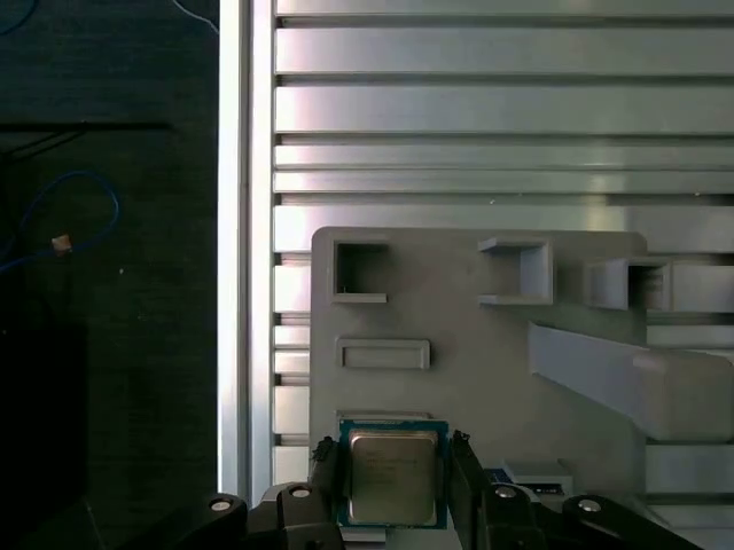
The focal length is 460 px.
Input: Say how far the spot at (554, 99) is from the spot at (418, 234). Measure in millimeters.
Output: It's about 130 mm.
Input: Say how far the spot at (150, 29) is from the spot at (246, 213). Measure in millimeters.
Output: It's about 1158 mm.
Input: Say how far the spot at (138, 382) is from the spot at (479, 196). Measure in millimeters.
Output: It's about 1115 mm.
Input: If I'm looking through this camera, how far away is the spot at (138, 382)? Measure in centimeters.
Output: Estimated at 114.5 cm.
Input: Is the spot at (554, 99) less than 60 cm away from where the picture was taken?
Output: yes
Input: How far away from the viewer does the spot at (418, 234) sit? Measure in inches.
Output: The depth is 11.6 in.
